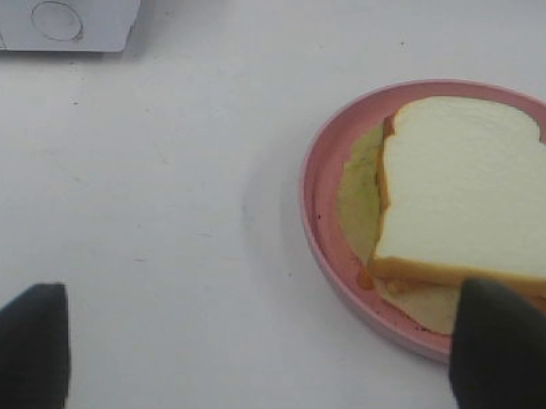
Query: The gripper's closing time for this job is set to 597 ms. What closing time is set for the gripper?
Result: 597 ms
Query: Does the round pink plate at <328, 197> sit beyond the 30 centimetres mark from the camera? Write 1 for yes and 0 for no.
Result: 1
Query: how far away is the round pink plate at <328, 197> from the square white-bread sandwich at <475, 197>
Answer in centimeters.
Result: 9.2
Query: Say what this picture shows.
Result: A slice of white bread lies on top of a round, flat tan item on a pink plate, on a pale surface, with dark gripper fingers at the bottom edge.
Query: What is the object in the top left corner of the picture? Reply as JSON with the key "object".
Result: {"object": "part of a grey, flat-sided item with a round shape on its face"}
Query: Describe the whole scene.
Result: A pink plate on the right of a whitish, lightly marked surface holds a slice of white bread over a flat tan layer. Part of a grey object shows at the top left, and the left side of the surface is mostly bare. Two dark gripper fingers reach in from the bottom corners.
